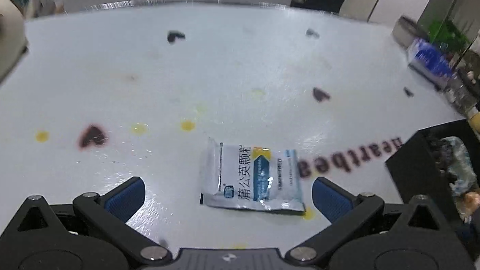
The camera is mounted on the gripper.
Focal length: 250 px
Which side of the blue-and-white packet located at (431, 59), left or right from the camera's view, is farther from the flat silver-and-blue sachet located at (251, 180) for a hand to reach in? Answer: right
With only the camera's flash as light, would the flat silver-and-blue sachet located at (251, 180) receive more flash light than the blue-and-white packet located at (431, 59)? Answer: yes
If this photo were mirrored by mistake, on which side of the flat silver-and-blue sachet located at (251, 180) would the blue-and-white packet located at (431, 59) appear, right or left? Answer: left
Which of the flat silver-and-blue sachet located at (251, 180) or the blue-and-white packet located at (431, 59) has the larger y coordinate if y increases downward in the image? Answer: the flat silver-and-blue sachet
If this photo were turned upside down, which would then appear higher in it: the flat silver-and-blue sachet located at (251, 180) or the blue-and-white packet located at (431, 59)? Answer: the flat silver-and-blue sachet
